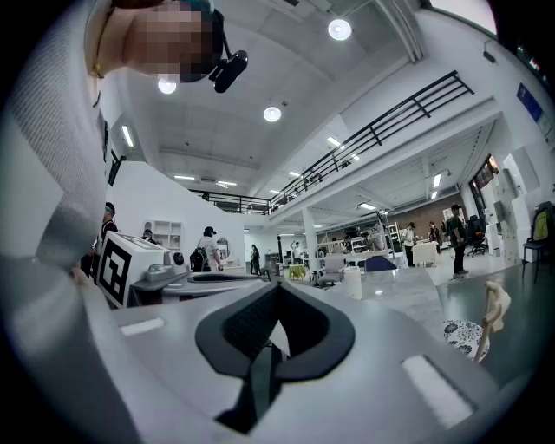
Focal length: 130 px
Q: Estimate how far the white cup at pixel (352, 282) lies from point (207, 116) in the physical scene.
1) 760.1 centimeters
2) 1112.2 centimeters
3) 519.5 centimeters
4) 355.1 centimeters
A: 3
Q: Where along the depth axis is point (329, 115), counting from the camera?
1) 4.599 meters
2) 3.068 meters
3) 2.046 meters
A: 2
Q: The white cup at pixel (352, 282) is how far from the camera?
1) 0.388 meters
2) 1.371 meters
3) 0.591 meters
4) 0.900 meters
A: 3
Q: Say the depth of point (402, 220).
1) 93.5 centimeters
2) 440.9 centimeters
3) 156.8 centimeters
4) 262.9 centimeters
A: 2
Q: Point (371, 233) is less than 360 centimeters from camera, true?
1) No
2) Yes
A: 2
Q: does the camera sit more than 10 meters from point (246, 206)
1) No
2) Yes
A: 1
